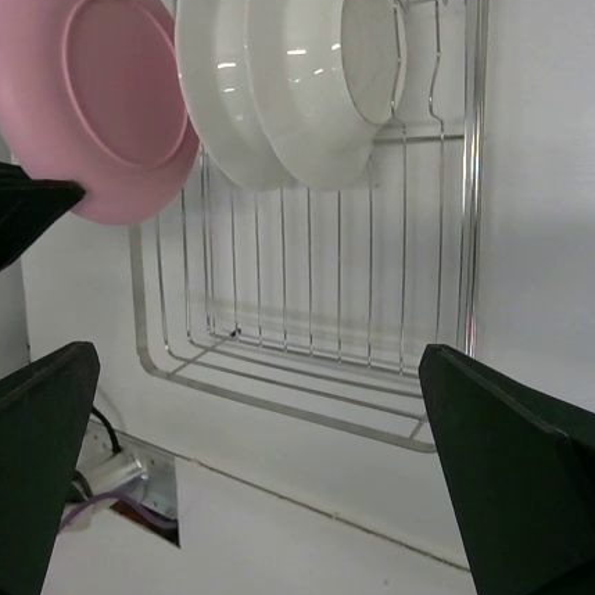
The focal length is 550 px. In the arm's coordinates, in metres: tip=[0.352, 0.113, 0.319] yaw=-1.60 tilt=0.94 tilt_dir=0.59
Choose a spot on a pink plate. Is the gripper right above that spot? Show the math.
Pink plate: pixel (76, 32)
Where the gripper would land: (530, 255)
Error right in the picture ≈ -0.221 m
Error up in the picture ≈ 0.147 m
Picture right, in the arm's axes = (cos(yaw), sin(yaw)) = (cos(-1.60), sin(-1.60)) = (-0.029, -1.000)
Picture up, in the arm's axes = (-sin(yaw), cos(yaw)) = (1.000, -0.029)
Move = error right × picture right + error up × picture up = -0.221 × (-0.029, -1.000) + 0.147 × (1.000, -0.029) = (0.153, 0.217) m
Target = tip + move = (0.352, 0.113) + (0.153, 0.217) = (0.505, 0.330) m
Length of the move = √(0.153² + 0.217²) = 0.266 m
Lined up (within 0.02 m)? 0.266 ≥ 0.02, so no
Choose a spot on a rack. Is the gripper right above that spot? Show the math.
Rack: pixel (296, 301)
Where the gripper would land: (530, 255)
Error right in the picture ≈ -0.211 m
Error up in the picture ≈ -0.058 m
Picture right, in the arm's axes = (cos(yaw), sin(yaw)) = (cos(-1.60), sin(-1.60)) = (-0.029, -1.000)
Picture up, in the arm's axes = (-sin(yaw), cos(yaw)) = (1.000, -0.029)
Move = error right × picture right + error up × picture up = -0.211 × (-0.029, -1.000) + (-0.058) × (1.000, -0.029) = (-0.052, 0.213) m
Target = tip + move = (0.352, 0.113) + (-0.052, 0.213) = (0.300, 0.326) m
Length of the move = √((-0.052)² + 0.213²) = 0.219 m
Lined up (within 0.02 m)? 0.219 ≥ 0.02, so no
